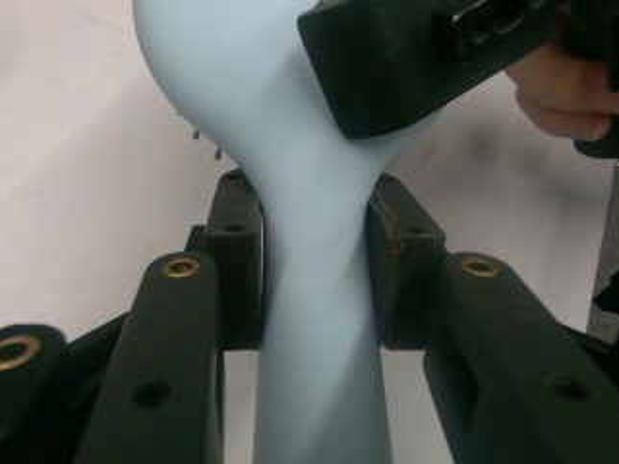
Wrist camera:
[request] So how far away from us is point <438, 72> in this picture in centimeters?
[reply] 7.4 cm
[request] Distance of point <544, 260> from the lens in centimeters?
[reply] 18.6 cm
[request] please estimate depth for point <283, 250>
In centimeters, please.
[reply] 9.0 cm
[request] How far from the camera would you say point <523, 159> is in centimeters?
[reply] 21.2 cm
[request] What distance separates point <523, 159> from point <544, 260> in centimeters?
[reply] 5.4 cm
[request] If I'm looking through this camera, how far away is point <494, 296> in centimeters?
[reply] 7.2 cm
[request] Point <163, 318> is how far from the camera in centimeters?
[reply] 6.4 cm
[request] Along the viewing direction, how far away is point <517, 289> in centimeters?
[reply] 7.5 cm
